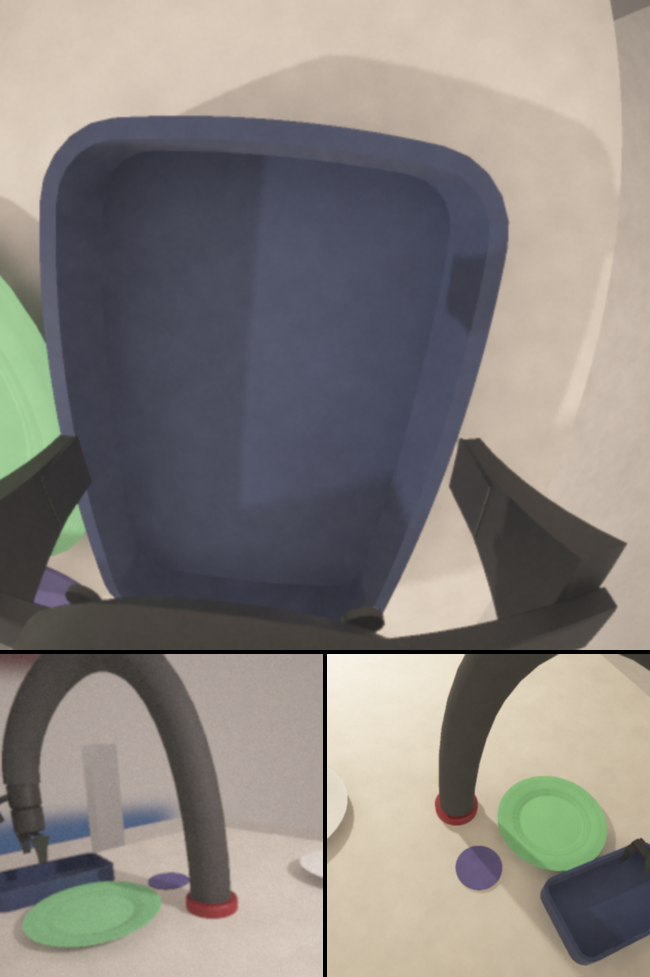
Is the spot at pixel (502, 341) less than 0.07 m out from the lens? No.
Let me know the depth of the tray at (264, 349). 0.158 m.
Could you estimate how far the spot at pixel (300, 262) is from the camera? 0.148 m.
How far does the spot at pixel (223, 70) lie from the point of view of this shot? 0.126 m.
